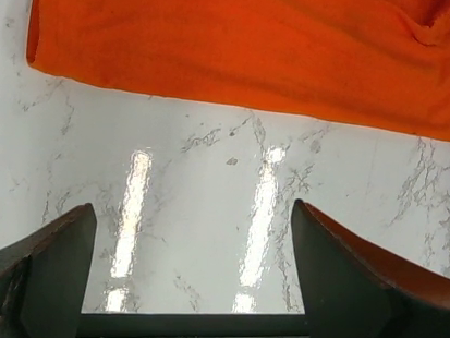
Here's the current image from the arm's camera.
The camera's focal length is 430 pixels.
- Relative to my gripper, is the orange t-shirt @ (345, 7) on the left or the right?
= right
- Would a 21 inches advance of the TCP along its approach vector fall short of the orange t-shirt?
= no
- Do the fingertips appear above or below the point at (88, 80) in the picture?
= below
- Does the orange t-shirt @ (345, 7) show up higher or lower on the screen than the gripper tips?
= higher
